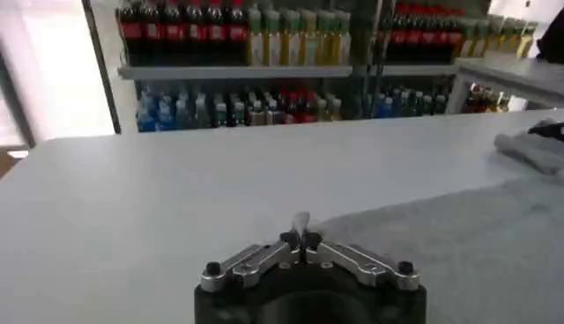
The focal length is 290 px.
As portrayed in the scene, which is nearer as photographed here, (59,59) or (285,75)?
(285,75)

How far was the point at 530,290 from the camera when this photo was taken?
19.8 centimetres

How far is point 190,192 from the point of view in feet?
0.925

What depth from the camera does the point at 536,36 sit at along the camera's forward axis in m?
1.391

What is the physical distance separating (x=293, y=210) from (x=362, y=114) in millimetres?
1050

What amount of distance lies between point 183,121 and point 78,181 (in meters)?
0.882

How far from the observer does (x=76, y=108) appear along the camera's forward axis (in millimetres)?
1597

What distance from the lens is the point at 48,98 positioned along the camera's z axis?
1.539 m

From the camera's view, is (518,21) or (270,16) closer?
(270,16)

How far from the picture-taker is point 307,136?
1.342 ft

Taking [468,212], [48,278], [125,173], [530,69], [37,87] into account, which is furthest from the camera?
[37,87]

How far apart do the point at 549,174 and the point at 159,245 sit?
1.429ft

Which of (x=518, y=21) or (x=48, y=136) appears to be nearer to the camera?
(x=518, y=21)

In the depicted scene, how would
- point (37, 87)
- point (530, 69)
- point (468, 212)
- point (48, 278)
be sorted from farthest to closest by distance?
point (37, 87) > point (530, 69) > point (468, 212) > point (48, 278)

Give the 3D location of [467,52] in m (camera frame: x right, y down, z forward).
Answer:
(0.862, -0.530, 1.346)

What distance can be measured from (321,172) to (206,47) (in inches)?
36.47

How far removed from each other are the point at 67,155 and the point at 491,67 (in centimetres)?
126.5

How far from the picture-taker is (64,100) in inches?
61.57

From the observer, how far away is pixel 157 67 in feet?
3.332

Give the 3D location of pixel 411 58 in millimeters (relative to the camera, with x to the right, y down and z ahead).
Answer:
(580, -486, 1309)

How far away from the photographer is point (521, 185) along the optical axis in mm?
320

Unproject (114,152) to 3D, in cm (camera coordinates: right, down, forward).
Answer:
(-20.0, -1.5, 34.3)

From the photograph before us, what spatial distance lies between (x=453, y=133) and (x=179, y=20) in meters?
0.942
